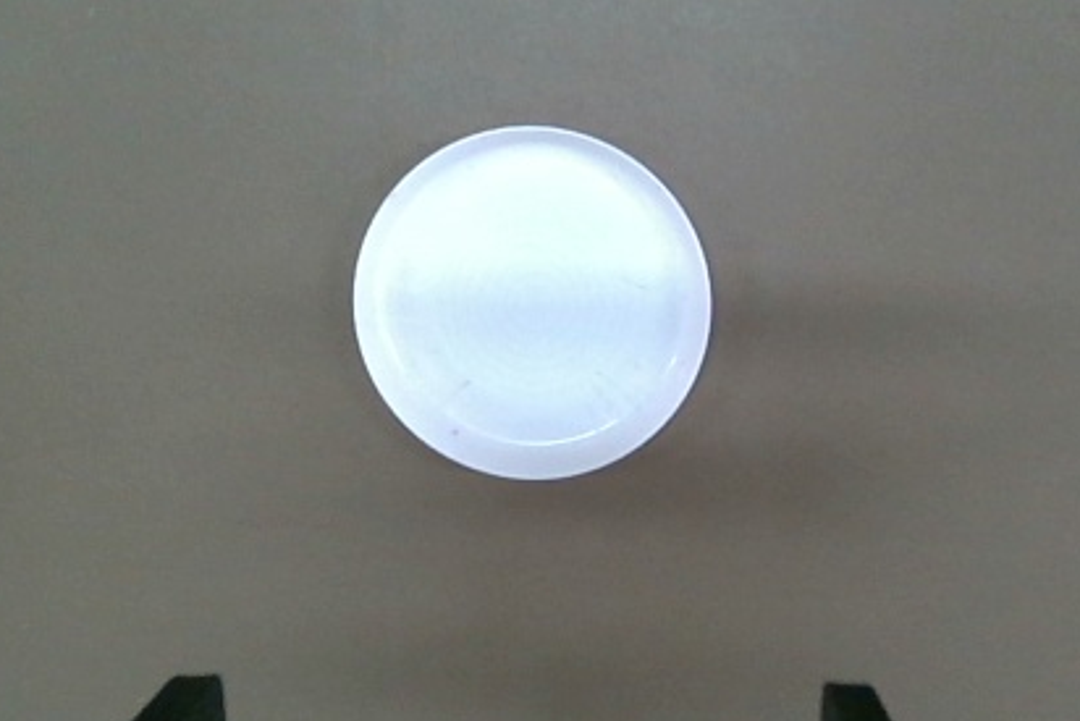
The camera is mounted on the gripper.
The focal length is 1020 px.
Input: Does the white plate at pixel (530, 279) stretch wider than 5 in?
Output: yes
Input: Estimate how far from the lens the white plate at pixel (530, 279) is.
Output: ~0.538 m
